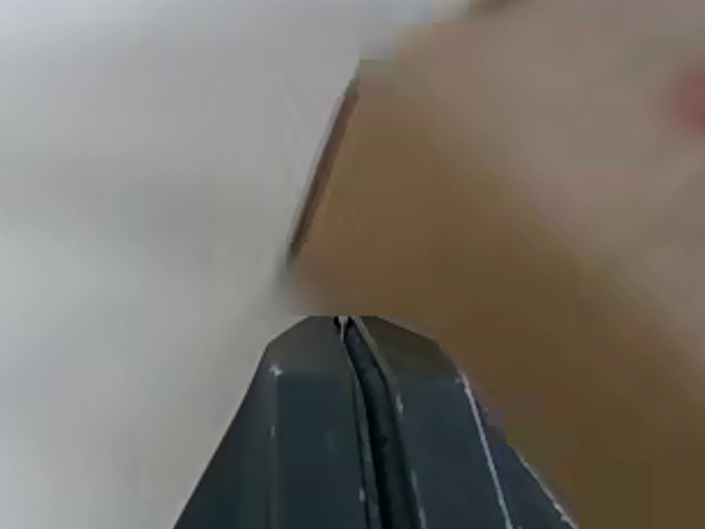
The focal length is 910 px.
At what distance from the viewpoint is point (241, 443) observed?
7.0 centimetres

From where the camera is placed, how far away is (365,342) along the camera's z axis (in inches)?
3.19

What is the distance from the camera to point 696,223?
12.3cm

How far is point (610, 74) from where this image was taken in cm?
13.7

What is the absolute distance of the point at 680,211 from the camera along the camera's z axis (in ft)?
0.405

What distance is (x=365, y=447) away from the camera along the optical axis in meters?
0.067
